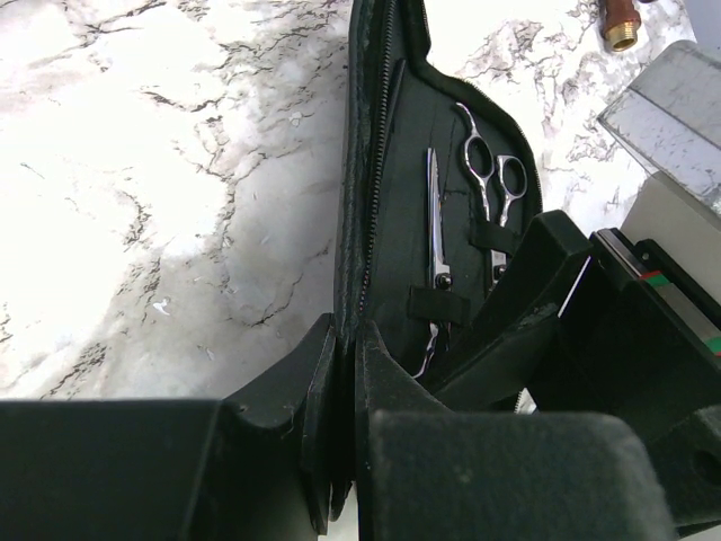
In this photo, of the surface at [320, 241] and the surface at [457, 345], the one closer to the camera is the surface at [457, 345].
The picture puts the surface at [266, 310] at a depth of 185 mm.
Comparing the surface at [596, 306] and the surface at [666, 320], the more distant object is the surface at [596, 306].
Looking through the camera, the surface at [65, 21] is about 154 mm away.
